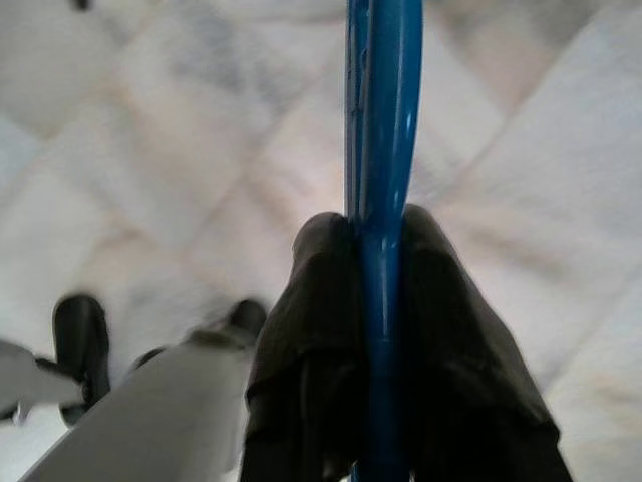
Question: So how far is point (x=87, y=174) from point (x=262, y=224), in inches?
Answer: 11.0 in

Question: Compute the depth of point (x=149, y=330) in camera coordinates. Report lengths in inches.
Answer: 24.3 in

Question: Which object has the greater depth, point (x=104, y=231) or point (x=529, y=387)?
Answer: point (x=104, y=231)

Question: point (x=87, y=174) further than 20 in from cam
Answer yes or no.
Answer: yes

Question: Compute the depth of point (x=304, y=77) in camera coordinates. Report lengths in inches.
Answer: 24.7 in

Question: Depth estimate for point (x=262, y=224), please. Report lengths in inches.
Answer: 24.5 in

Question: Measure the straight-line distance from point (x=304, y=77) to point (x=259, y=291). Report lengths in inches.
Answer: 13.2 in

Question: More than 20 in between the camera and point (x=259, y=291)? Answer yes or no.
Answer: yes

